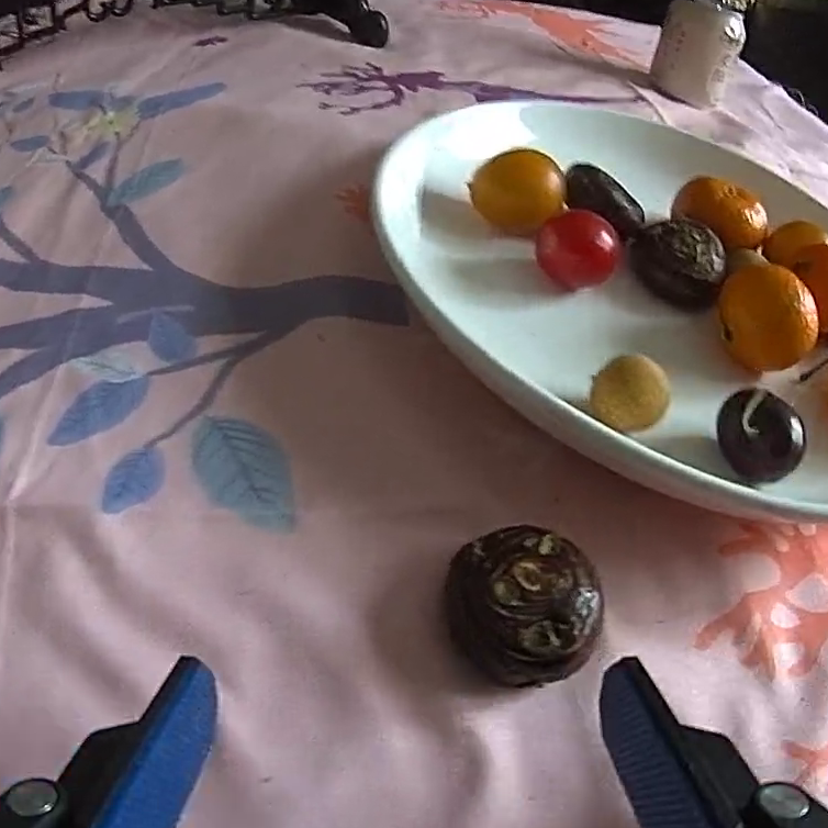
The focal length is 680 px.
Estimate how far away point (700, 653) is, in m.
0.170
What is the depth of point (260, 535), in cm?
17.8
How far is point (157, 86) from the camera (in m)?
0.346
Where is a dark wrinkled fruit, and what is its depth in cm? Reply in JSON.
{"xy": [526, 605], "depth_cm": 15.2}
